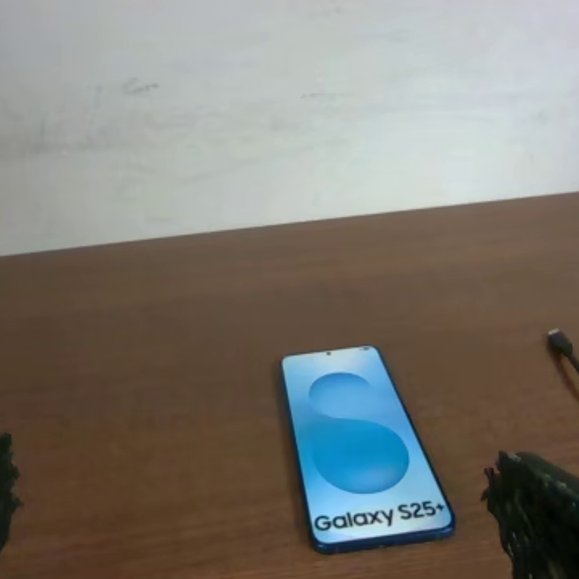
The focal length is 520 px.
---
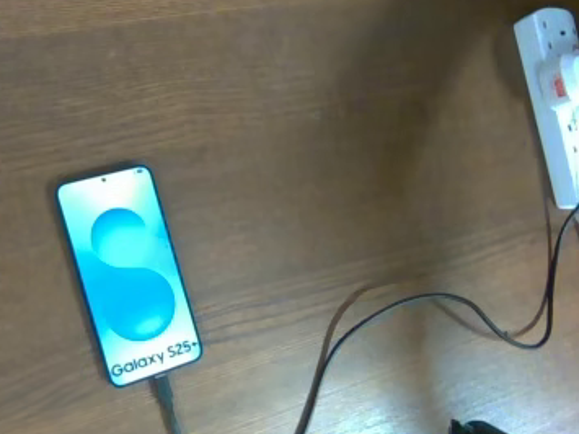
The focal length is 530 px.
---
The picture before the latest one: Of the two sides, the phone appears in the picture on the right.
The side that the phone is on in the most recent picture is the left.
